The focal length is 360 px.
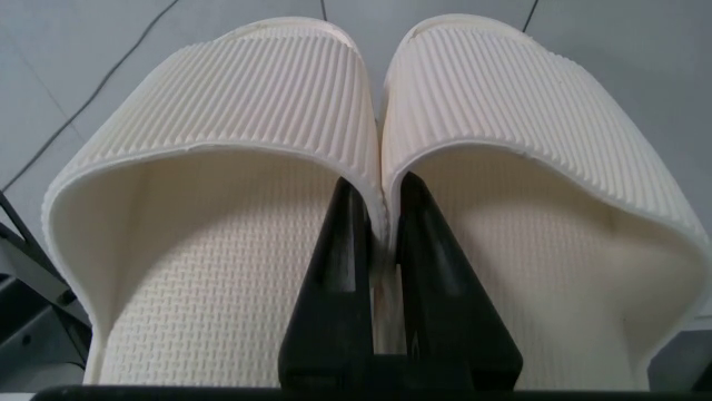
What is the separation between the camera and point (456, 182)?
5.33 inches

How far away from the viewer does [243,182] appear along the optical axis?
6.10 inches

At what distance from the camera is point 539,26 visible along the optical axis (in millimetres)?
295

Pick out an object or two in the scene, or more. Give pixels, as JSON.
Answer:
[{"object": "white slippers", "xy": [223, 167]}]

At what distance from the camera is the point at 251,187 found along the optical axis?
6.12 inches
